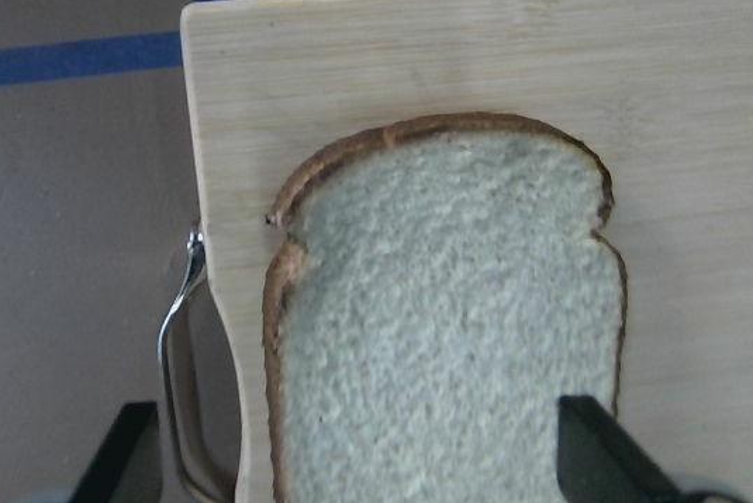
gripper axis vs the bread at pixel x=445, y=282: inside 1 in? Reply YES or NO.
NO

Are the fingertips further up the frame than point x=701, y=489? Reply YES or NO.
YES

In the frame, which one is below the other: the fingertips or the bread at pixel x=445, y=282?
the fingertips

